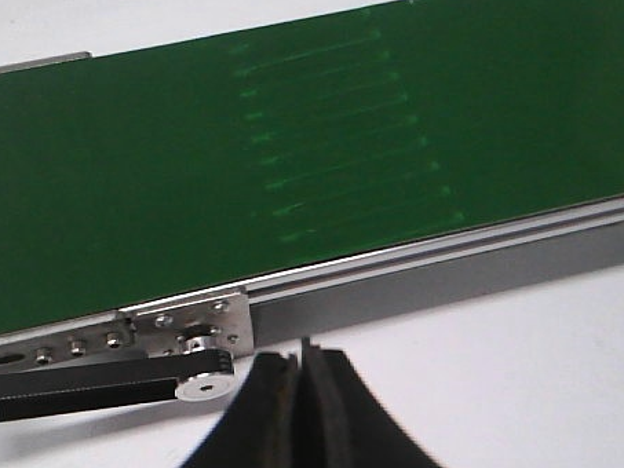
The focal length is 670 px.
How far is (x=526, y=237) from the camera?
0.31 m

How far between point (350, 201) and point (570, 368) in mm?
139

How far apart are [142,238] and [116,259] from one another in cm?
1.5

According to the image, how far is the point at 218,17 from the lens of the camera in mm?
474

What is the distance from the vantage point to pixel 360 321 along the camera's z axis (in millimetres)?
352

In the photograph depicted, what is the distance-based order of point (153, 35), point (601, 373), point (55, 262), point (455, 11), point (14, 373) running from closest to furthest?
point (14, 373) < point (55, 262) < point (601, 373) < point (455, 11) < point (153, 35)

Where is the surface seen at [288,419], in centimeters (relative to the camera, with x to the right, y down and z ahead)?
(-0.3, 2.7, 9.8)

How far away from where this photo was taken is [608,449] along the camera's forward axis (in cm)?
31.6

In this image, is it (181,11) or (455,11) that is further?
(181,11)

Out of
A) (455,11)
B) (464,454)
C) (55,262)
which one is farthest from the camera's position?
(455,11)

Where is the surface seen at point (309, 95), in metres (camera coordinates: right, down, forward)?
(-0.001, -0.070, 0.341)

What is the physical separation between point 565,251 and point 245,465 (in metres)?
0.32

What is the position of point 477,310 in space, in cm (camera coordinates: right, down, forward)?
(8.6, 4.0, 35.4)

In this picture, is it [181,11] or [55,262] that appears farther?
[181,11]

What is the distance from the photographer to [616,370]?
33.6 centimetres

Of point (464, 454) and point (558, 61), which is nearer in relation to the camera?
point (464, 454)

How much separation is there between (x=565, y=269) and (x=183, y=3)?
0.31m

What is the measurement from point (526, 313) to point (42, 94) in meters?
0.27

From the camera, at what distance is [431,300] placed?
0.36m

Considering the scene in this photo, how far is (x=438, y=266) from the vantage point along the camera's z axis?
367 millimetres

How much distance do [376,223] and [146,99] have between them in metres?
0.14

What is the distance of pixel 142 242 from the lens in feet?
0.97

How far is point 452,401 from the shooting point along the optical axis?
32.8 centimetres
